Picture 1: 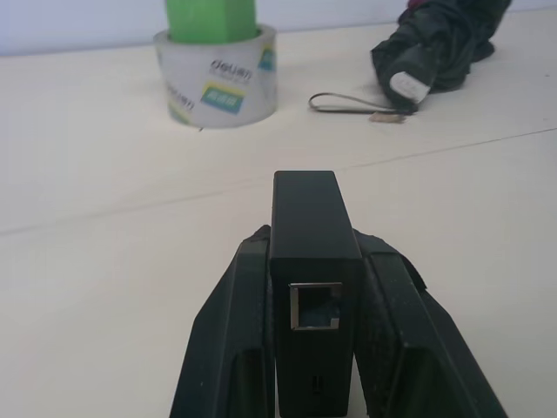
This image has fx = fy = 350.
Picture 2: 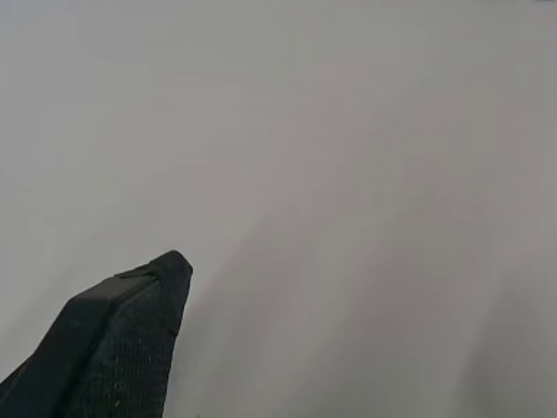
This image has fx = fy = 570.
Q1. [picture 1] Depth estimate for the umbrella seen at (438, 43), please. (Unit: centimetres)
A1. 28.3

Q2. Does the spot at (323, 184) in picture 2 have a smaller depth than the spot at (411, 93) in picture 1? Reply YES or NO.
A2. YES.

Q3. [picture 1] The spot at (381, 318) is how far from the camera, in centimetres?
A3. 6.3

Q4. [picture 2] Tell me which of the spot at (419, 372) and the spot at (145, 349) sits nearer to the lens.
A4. spot at (145, 349)

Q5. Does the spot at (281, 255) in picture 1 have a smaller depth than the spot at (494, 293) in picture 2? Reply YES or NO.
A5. YES.

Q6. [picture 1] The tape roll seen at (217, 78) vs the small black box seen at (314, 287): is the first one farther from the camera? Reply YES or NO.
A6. YES.

